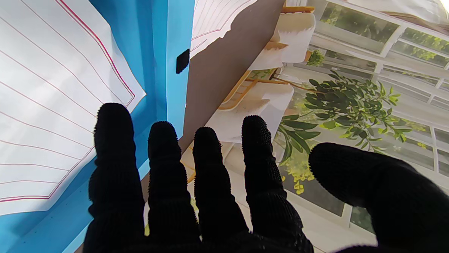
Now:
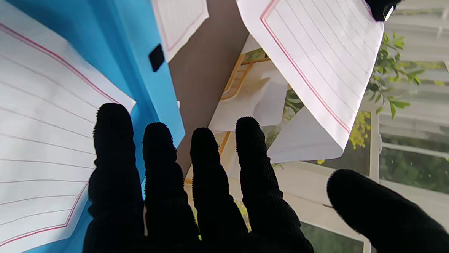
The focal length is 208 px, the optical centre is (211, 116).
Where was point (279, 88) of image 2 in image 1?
[276, 112]
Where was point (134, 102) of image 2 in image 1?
[144, 94]
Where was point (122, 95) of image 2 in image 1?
[136, 85]
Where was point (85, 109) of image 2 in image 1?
[103, 91]
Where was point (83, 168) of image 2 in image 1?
[81, 146]
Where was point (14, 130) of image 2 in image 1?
[38, 97]
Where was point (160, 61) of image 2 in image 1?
[185, 65]
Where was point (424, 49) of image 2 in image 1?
[414, 110]
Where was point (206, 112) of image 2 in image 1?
[203, 117]
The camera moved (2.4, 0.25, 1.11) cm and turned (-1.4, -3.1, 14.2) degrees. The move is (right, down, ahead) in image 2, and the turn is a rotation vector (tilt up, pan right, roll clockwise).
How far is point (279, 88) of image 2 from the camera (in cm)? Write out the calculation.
Match in image 1: (276, 112)
Lens distortion: small
With the camera's turn undone = (276, 112) rotated by (1.4, 3.1, -14.2) degrees = (285, 89)
Shift in x = 285 - 279 = 6 px, too small to triangulate
Depth by eye ~ 62.5 cm
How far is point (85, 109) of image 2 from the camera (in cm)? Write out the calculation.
Match in image 1: (103, 91)
Lens distortion: small
With the camera's turn undone = (103, 91) rotated by (1.4, 3.1, -14.2) degrees = (113, 112)
Shift in x = 113 - 85 = 28 px
Pixels from centre = 113 - 211 = -98 px
Depth = (focal length * move right - pixels from centre * move ahead) / shift = (208 * 2.4 - (-98) * 1.11) / 28 = (499.2 - (-108.78)) / 28 = 607.98 / 28 = 21.7 cm
